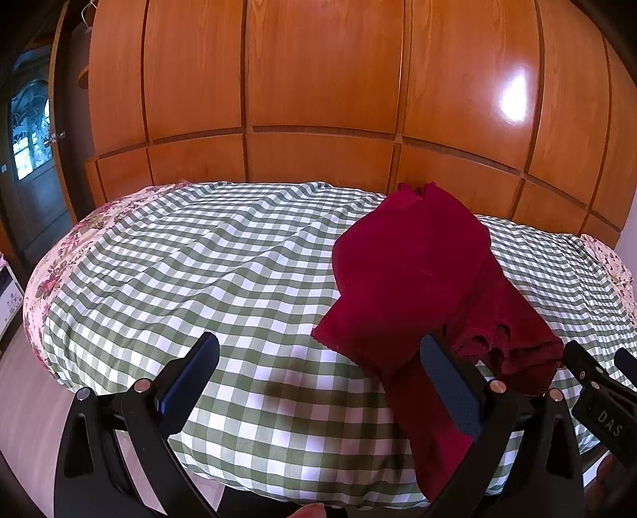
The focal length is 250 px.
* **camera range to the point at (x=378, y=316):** 0.24 meters.
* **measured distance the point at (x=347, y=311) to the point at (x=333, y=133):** 0.53 meters.
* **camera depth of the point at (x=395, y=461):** 0.16 meters.
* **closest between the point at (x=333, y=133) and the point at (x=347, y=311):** The point at (x=347, y=311).
